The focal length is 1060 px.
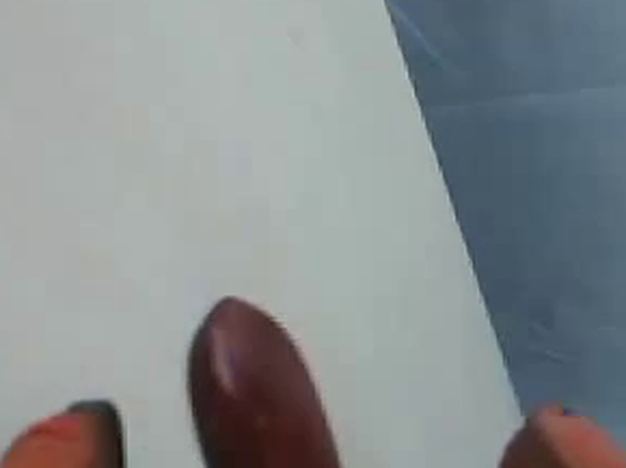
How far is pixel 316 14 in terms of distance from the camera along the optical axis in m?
0.320

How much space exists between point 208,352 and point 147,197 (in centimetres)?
12.4

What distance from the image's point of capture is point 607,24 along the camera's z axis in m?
0.545

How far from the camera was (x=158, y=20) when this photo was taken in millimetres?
221

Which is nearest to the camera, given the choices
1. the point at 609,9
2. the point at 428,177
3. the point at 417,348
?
the point at 417,348

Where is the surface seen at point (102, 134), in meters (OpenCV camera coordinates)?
(-0.039, -0.018, 0.197)

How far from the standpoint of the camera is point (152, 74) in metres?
0.217

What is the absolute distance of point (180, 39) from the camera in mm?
229

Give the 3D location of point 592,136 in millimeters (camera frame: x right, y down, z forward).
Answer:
(161, -56, 611)

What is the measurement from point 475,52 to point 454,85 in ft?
0.091

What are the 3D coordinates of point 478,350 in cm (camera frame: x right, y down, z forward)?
(8.3, 5.9, 53.9)

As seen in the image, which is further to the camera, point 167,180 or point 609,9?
point 609,9

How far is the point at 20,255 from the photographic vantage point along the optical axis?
0.171 meters

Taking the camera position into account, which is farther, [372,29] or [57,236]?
[372,29]

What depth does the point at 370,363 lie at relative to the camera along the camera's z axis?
0.359m

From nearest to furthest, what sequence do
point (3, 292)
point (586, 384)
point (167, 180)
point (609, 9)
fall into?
point (3, 292) < point (167, 180) < point (609, 9) < point (586, 384)

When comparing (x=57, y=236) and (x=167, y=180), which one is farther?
(x=167, y=180)

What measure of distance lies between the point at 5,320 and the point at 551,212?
541 millimetres

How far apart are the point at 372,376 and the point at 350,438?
3.2 centimetres

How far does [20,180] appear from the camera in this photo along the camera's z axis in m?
0.171

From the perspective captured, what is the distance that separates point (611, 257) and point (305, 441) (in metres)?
0.629

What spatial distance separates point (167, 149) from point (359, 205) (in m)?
0.142

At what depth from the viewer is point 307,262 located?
302mm
